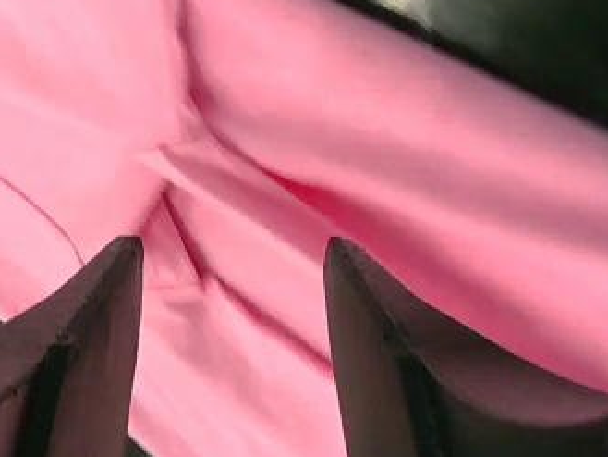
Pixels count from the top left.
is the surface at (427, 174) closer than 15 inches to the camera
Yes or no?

yes

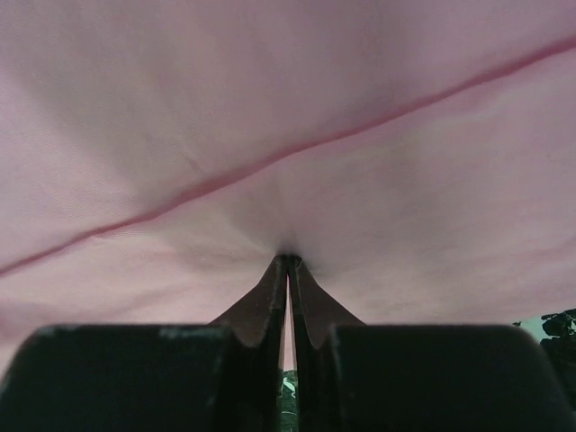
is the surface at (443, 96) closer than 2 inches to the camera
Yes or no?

no

